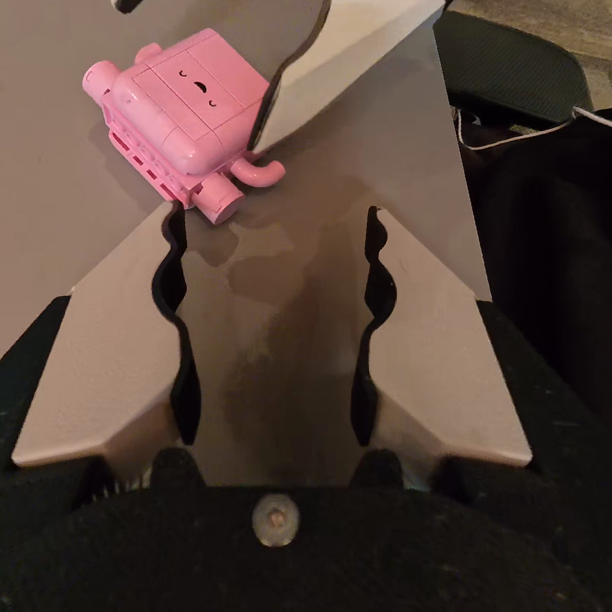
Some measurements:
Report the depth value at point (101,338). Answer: 8.0 centimeters
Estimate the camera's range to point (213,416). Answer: 14.8 centimeters
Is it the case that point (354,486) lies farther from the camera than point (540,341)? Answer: no
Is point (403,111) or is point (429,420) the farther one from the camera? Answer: point (403,111)
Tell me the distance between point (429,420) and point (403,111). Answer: 18.8 centimeters
